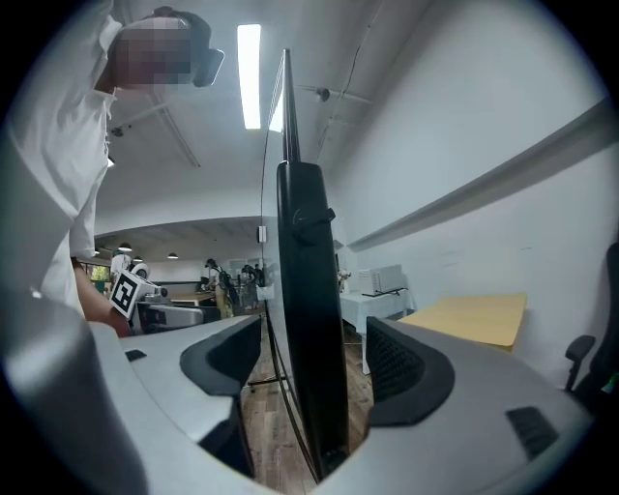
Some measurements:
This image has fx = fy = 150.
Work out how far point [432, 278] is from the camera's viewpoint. 116.0 centimeters
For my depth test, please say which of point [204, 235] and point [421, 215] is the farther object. Point [204, 235]
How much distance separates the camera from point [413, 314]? 81.1 centimeters
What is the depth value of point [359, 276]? 159.2 centimeters
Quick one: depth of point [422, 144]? 99.6 centimeters
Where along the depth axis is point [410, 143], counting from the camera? 111.5 centimeters
